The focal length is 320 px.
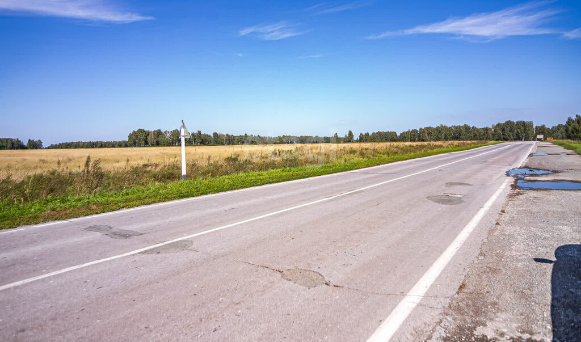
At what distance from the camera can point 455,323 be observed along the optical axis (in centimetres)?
312

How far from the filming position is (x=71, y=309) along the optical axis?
134 inches

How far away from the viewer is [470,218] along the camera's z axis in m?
7.17

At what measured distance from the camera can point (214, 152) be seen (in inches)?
1457

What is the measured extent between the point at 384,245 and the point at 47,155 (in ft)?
182

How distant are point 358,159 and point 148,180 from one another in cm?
1903

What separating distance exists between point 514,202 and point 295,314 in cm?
843

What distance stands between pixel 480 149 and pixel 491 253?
5088cm

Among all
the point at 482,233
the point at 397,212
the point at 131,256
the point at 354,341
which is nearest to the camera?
the point at 354,341

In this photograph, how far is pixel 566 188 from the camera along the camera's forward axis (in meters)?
11.0

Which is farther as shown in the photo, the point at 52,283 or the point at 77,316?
the point at 52,283

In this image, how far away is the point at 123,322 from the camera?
10.3 ft

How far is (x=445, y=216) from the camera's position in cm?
735

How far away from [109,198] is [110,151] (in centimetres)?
6299

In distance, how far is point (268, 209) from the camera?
326 inches

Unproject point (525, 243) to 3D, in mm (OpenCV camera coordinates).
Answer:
(3982, 1233, 5379)

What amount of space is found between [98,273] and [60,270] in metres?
0.59

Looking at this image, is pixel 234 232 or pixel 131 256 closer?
pixel 131 256

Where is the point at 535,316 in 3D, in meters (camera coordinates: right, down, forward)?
(2.49, 1.47, 3.21)

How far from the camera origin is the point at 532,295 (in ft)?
12.0

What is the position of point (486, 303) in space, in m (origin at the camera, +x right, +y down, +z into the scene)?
(2.15, 1.46, 3.47)

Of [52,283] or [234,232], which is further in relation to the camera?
[234,232]

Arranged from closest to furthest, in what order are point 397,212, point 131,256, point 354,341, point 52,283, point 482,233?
1. point 354,341
2. point 52,283
3. point 131,256
4. point 482,233
5. point 397,212
